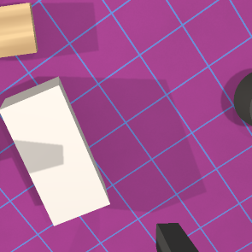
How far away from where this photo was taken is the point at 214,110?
0.851 feet

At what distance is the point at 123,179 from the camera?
0.863ft

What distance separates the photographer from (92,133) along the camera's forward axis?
25.1cm

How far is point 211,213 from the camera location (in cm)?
28.0

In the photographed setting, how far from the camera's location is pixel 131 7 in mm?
233

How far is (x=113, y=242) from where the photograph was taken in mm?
275

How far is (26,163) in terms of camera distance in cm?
22.1
